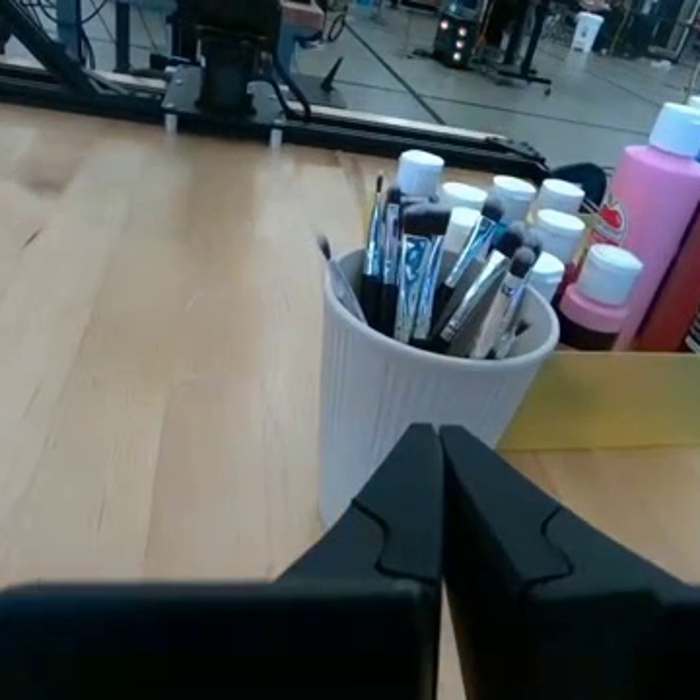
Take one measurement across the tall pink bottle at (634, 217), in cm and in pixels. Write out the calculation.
Real size ≈ 4.8 cm
Edges: (604, 204), (681, 239)
Size in the image = √((681 - 604)² + (239 - 204)²) = 85 px
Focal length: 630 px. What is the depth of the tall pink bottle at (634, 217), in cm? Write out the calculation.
Distance from the camera = focal length × real size / size in the image = 630 × 4.8 / 85 = 35.6 cm
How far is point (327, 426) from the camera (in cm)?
23.4
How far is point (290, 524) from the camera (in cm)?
26.4
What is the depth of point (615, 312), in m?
0.320
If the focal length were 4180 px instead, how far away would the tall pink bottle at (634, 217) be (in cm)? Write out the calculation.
Distance from the camera = focal length × real size / size in the image = 4180 × 4.8 / 85 = 236.0 cm
